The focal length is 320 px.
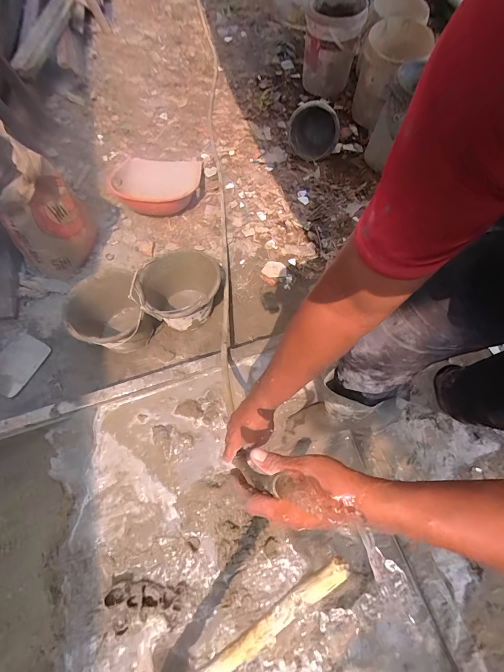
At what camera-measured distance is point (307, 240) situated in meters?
1.487

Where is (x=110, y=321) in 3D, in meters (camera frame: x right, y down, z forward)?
(-0.563, -0.058, 1.264)

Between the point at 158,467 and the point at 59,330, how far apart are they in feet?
2.299

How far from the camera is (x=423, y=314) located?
1.592ft

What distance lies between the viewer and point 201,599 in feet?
2.832

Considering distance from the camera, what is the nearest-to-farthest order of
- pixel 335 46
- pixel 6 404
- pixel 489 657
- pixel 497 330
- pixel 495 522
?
1. pixel 495 522
2. pixel 497 330
3. pixel 489 657
4. pixel 6 404
5. pixel 335 46

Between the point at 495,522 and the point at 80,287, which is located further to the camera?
the point at 80,287

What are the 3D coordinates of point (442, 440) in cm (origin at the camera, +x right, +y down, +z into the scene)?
(66.6, 36.8, 112.1)

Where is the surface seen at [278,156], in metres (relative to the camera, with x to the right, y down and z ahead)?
(0.144, -0.964, 1.713)

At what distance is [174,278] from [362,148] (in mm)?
1339

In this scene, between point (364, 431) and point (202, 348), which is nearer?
point (364, 431)

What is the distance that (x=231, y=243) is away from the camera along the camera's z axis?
4.776ft

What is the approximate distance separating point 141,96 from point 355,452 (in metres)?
2.161

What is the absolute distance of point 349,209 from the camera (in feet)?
5.070

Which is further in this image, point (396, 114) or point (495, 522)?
point (396, 114)

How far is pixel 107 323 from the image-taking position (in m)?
1.265

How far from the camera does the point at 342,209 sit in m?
1.552

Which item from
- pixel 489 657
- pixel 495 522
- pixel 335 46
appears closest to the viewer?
pixel 495 522

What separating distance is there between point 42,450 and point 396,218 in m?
1.316

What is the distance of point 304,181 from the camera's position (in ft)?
5.365

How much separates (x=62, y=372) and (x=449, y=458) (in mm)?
1425

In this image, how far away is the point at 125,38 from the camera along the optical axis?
205.0 cm

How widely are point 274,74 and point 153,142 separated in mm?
1015
